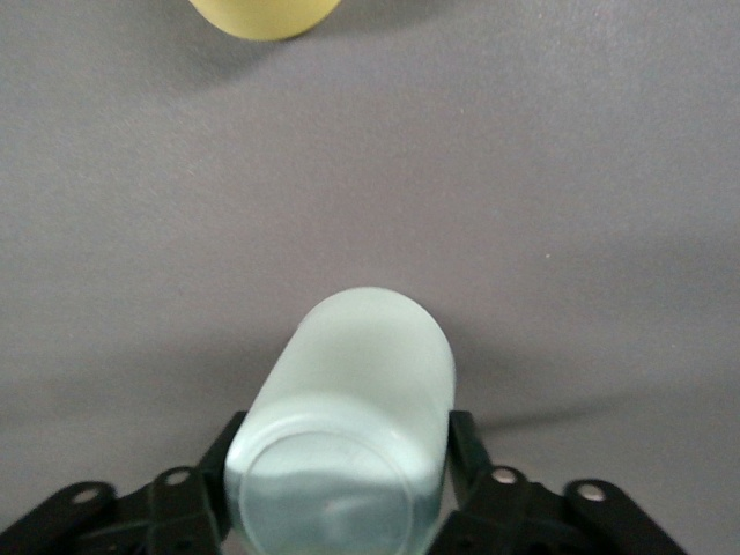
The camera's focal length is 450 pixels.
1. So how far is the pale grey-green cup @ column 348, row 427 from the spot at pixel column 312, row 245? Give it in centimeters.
~9.2 centimeters
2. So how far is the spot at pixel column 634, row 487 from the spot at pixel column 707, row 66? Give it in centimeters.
~16.8 centimeters
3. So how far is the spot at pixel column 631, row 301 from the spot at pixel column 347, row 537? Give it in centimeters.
~13.8 centimeters
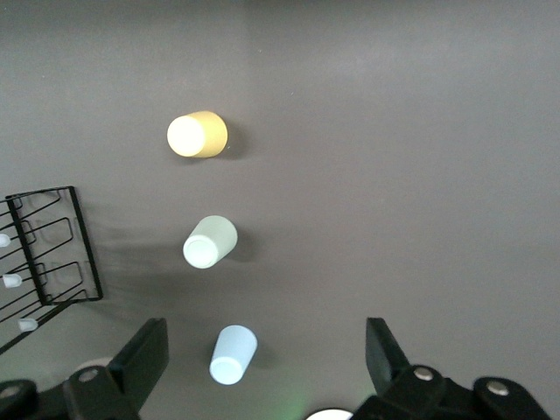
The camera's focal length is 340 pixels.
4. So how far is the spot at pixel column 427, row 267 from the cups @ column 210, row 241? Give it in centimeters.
~37.0 centimeters
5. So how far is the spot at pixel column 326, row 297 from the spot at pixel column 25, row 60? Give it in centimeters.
~65.8 centimeters
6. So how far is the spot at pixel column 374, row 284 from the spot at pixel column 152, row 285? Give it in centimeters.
~41.7 centimeters
